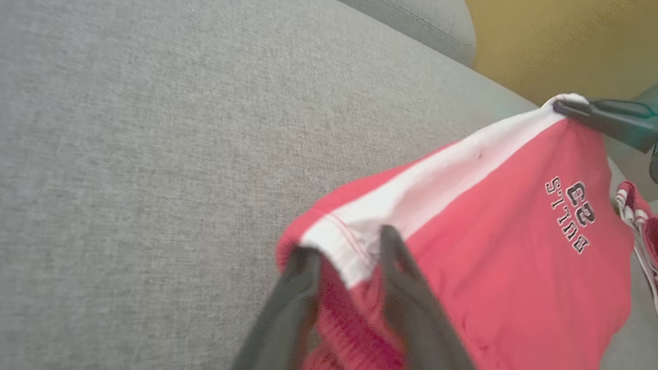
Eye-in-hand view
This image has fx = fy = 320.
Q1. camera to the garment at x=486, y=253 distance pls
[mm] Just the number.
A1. 151

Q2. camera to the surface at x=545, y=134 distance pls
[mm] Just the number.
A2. 239

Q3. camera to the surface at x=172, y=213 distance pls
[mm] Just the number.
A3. 118

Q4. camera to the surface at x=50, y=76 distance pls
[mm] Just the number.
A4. 123

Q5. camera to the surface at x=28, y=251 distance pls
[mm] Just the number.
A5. 94

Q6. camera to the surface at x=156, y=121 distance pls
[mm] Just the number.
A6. 133

